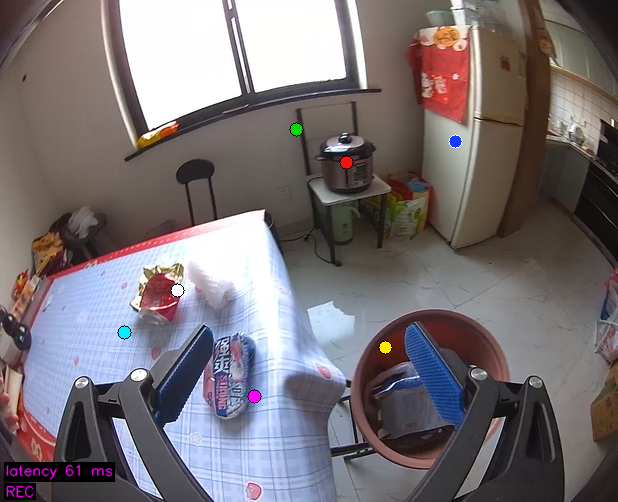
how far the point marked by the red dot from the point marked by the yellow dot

That's roughly 90.6 cm.

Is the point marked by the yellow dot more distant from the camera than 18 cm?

Yes.

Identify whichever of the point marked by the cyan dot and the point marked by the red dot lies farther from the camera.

My answer is the point marked by the red dot.

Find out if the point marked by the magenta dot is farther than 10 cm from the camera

Yes.

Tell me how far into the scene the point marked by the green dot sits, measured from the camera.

Estimated at 124.0 cm.

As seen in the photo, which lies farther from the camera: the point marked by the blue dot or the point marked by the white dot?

The point marked by the blue dot lies farther out.

